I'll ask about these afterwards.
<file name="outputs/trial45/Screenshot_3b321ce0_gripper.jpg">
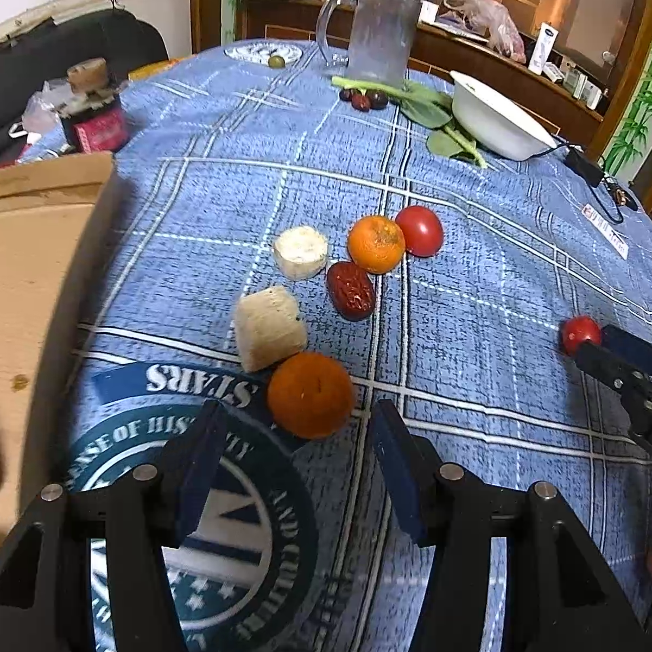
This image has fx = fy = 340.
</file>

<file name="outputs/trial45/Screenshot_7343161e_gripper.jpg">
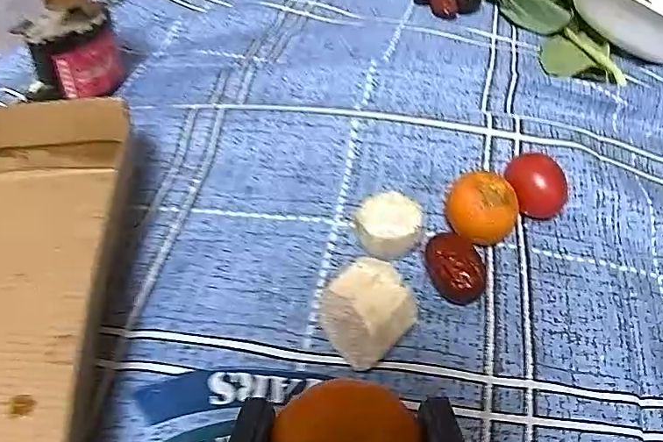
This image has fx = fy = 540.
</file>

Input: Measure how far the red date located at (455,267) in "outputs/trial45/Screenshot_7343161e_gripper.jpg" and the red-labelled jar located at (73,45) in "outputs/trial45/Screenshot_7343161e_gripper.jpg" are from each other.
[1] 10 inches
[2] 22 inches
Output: 1
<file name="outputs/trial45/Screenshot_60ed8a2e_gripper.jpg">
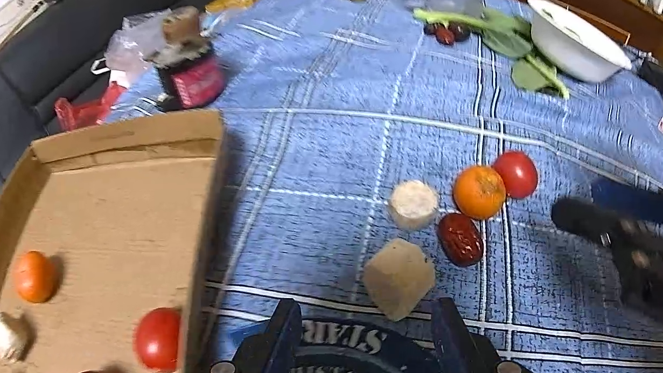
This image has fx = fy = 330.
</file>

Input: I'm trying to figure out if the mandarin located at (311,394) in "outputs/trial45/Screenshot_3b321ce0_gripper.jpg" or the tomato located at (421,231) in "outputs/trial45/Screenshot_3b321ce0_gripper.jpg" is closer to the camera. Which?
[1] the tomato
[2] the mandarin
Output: 2
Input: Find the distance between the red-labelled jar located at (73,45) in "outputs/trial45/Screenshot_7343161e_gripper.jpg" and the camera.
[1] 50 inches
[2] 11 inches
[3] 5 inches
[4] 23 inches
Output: 2
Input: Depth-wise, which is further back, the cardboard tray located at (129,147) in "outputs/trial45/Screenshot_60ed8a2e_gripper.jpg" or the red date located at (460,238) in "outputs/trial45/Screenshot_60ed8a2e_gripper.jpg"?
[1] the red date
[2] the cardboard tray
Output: 2
